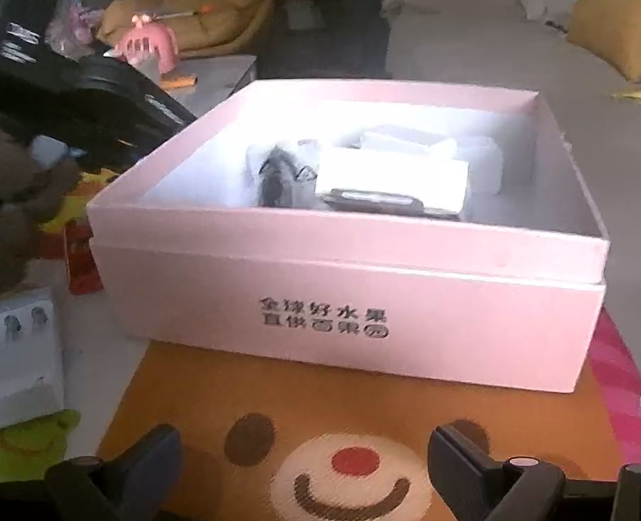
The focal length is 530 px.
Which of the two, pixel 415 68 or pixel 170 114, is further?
pixel 415 68

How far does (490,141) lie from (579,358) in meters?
0.18

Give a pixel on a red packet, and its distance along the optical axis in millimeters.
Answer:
(79, 263), 290 millimeters

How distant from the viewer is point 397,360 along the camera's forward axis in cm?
19.7

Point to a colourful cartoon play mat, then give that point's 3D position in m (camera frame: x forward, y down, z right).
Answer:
(366, 398), at (0.194, 0.051, 0.017)

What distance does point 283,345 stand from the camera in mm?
208

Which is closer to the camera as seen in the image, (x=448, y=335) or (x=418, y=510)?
(x=418, y=510)

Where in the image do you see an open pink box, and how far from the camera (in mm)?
(351, 320), 193 mm

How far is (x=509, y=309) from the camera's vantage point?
173 mm

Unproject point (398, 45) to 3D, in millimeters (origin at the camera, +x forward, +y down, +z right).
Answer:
(1606, -691, 251)

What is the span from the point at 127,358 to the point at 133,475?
13.4 cm

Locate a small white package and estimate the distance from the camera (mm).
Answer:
(13, 370), 199 mm

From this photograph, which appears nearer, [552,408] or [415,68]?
[552,408]

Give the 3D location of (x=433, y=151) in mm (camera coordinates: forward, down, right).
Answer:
(289, -61, 62)

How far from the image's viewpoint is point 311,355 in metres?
0.21

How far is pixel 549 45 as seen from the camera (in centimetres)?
124.2

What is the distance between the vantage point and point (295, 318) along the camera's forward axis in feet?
0.65

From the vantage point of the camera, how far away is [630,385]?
0.643ft

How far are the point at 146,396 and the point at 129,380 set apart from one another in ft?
0.04

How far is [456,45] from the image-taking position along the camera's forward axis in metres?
1.25

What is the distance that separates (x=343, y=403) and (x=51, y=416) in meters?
0.12
